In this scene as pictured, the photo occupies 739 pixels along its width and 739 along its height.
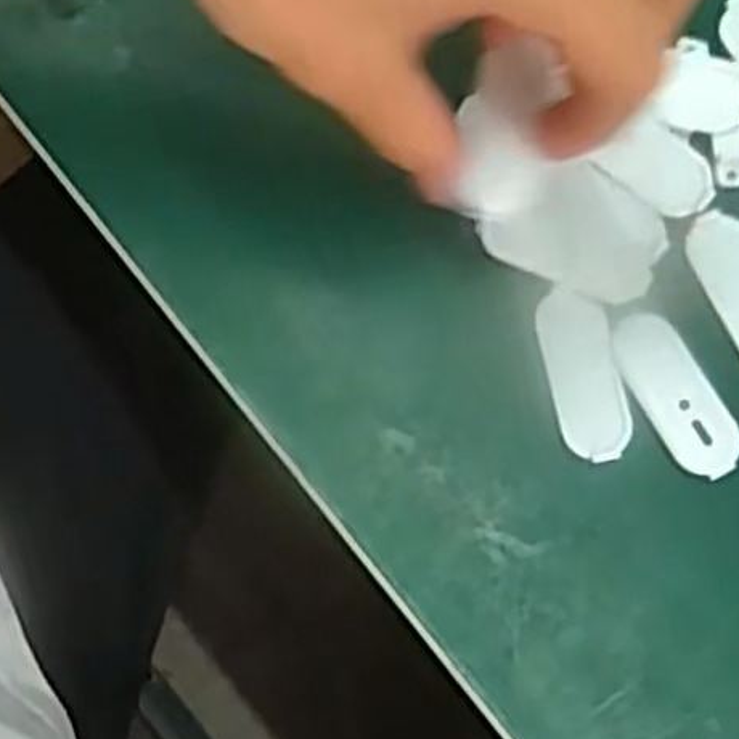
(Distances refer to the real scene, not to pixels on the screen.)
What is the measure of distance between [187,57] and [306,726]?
78.4 centimetres

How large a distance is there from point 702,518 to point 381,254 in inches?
4.54

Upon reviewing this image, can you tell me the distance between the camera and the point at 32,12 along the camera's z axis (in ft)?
1.162

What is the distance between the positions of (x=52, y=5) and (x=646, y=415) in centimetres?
21.0

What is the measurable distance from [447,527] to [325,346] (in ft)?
0.200

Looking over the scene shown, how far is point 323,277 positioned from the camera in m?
0.332

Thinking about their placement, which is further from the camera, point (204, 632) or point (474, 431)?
point (204, 632)

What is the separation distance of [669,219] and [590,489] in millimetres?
81

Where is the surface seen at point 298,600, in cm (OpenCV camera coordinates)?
(-6.3, 20.3, 101.2)

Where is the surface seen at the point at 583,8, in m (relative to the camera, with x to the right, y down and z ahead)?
(0.044, -0.074, 0.246)

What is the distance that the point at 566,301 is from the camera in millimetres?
327

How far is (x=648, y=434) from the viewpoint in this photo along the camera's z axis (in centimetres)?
31.7

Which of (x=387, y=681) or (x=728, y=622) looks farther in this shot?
(x=387, y=681)

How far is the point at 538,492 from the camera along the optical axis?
315 millimetres

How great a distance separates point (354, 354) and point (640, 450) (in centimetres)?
8.3

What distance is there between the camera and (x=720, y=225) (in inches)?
13.13

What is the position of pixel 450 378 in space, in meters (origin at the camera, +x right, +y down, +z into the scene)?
(0.023, 0.003, 0.322)

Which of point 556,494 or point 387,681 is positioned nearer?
point 556,494

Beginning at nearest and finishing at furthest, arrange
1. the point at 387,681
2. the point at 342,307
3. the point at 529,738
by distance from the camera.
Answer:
1. the point at 529,738
2. the point at 342,307
3. the point at 387,681

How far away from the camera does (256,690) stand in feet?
3.357

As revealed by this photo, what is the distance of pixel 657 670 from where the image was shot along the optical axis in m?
0.303

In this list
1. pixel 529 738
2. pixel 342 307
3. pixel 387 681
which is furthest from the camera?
pixel 387 681

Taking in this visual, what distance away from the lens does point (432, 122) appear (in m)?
0.281
